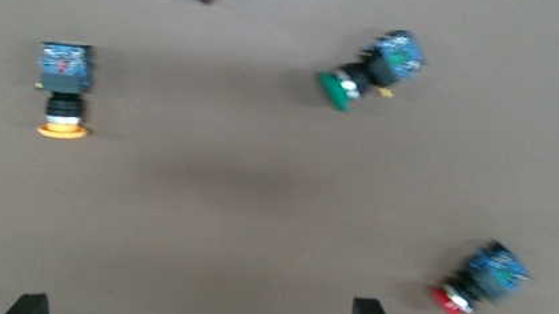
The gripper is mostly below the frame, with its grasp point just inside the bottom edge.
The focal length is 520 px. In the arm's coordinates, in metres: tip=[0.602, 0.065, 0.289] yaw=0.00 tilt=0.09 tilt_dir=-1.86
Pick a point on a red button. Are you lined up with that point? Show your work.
Red button: pixel (481, 280)
Spot straight below the gripper: (231, 123)
Gap right in the picture ≈ 0.219 m
Gap up in the picture ≈ -0.141 m
Picture right, in the arm's axes = (cos(yaw), sin(yaw)) = (cos(0.00), sin(0.00)) = (1.000, 0.000)
Picture up, in the arm's axes = (-sin(yaw), cos(yaw)) = (0.000, 1.000)
Move = gap right × picture right + gap up × picture up = 0.219 × (1.000, 0.000) + (-0.141) × (0.000, 1.000) = (0.219, -0.141) m
New position = tip + move = (0.602, 0.065) + (0.219, -0.141) = (0.821, -0.076) m
Length of the move = √(0.219² + (-0.141)²) = 0.260 m
Lined up (within 0.02 m)? 0.260 ≥ 0.02, so no
